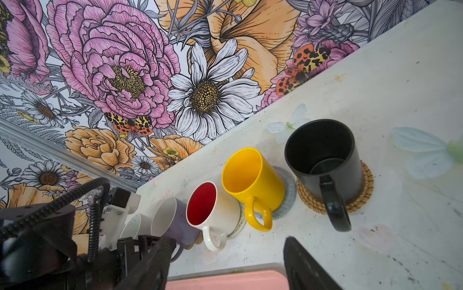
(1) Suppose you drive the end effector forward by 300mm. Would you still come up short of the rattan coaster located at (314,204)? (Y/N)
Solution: N
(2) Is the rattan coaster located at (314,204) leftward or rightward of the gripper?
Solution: right
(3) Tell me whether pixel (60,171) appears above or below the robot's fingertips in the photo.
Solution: above
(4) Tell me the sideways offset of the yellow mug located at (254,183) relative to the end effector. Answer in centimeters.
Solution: 4.3cm right
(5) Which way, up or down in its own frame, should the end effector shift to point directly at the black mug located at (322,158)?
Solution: down
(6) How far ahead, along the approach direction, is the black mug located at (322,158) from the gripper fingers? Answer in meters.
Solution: about 0.177m
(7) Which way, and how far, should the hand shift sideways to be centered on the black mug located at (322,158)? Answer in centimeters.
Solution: 16.4cm right
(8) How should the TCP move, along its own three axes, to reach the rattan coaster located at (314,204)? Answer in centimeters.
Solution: 14.5cm right; 10.1cm down; 13.8cm forward
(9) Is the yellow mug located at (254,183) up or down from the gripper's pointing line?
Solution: down
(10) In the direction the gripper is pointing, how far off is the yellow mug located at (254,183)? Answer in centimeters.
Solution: about 13.0cm
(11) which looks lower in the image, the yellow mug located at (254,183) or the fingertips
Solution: the fingertips
